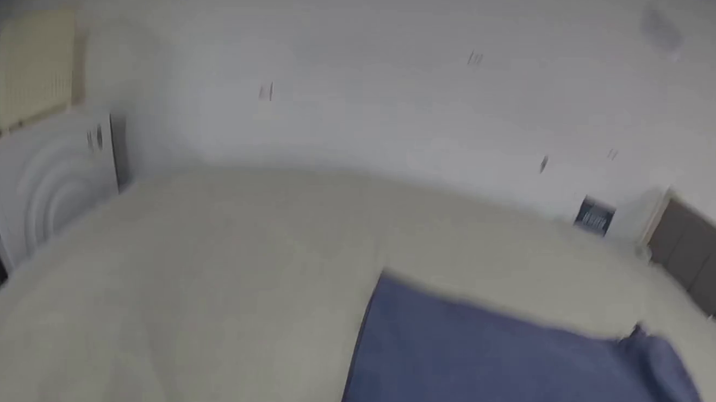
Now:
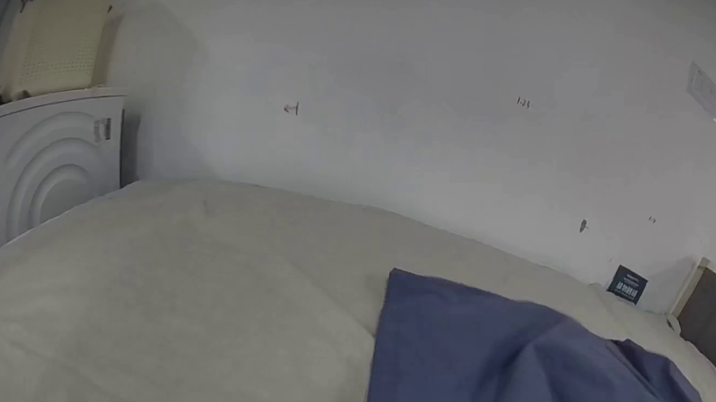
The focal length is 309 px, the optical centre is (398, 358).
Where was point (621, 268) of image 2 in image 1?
[587, 199]
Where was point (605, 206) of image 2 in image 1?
[564, 145]
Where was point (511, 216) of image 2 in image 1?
[474, 161]
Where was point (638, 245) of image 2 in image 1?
[602, 178]
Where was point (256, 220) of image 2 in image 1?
[251, 194]
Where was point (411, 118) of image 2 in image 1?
[373, 86]
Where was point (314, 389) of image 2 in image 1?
[309, 296]
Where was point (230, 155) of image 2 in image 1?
[215, 139]
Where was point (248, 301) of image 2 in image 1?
[259, 252]
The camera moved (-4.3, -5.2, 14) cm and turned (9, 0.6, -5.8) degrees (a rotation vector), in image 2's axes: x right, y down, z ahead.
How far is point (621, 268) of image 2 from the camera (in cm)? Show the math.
Match in image 1: (587, 199)
Lens distortion: too large to triangulate
Depth: about 92.1 cm
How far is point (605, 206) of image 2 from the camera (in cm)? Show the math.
Match in image 1: (564, 145)
Lens distortion: too large to triangulate
Depth: about 80.0 cm
